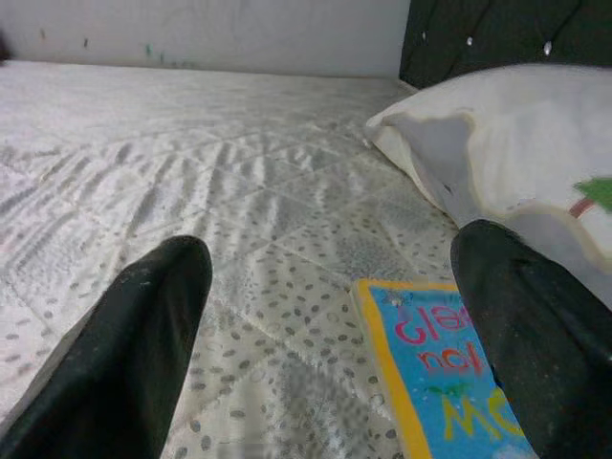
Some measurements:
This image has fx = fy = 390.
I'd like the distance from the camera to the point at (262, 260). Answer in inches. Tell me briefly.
The camera is separated from the point at (262, 260) by 14.5in.
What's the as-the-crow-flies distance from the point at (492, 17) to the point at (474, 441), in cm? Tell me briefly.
The actual distance between the point at (492, 17) and the point at (474, 441) is close to 89.1cm.
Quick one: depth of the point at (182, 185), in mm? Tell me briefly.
The point at (182, 185) has a depth from the camera of 502mm.
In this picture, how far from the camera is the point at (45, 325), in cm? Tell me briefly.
The depth of the point at (45, 325) is 27.9cm.
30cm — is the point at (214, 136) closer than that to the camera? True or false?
false
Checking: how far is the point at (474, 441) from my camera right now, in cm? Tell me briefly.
Relative to the camera, the point at (474, 441) sits at a depth of 22.7cm.
